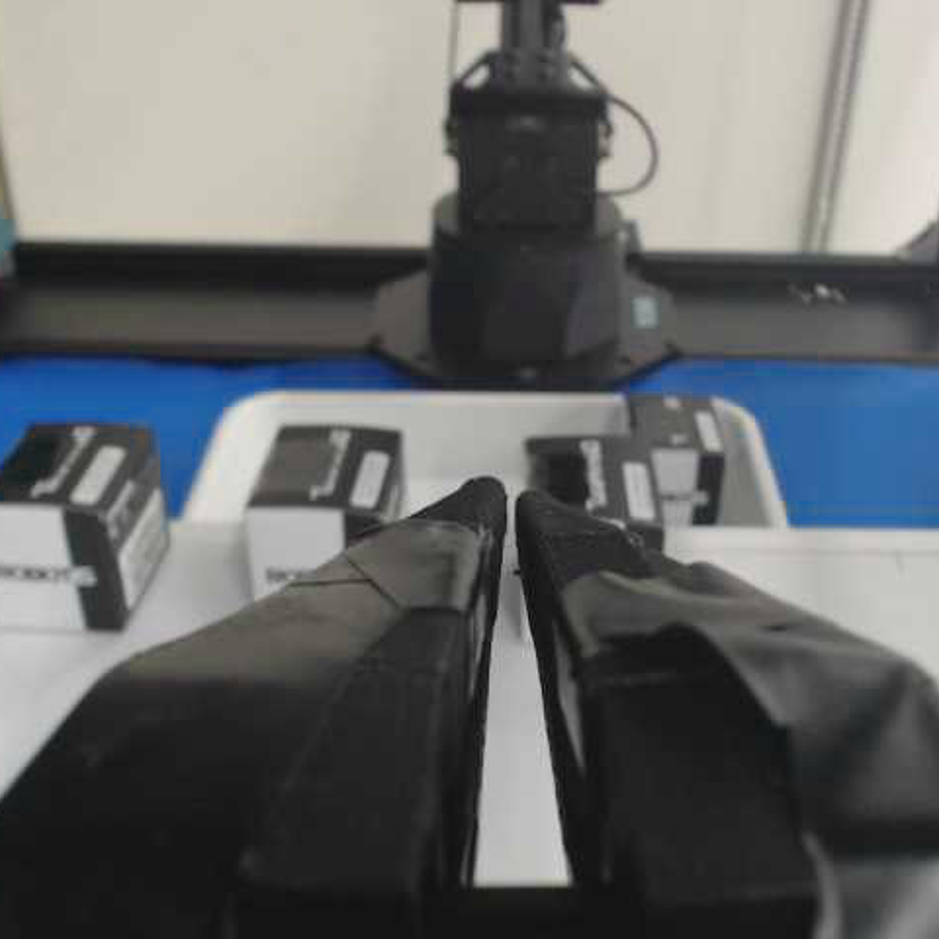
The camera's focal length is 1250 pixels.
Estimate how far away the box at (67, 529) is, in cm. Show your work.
Physical size ≈ 7.8 cm
Edges: (67, 425), (67, 628)
Size in the image = 628 - 425 = 203 px
Depth = focal length · physical size / size in the image = 1250 · 7.8 / 203 = 48.0 cm
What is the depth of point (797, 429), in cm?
75.6
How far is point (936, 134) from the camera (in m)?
1.56
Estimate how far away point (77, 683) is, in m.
0.44
